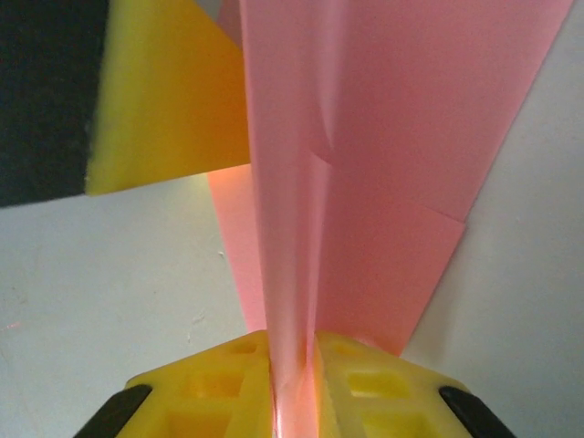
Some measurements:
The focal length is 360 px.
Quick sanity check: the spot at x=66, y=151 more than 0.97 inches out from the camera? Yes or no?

yes

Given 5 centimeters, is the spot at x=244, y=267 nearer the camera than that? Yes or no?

no

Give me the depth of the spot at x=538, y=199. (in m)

0.071 meters

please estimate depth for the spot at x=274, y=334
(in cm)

10.2 centimeters

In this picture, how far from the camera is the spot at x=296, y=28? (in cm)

9.7 centimeters

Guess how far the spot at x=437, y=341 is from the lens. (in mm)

82 millimeters

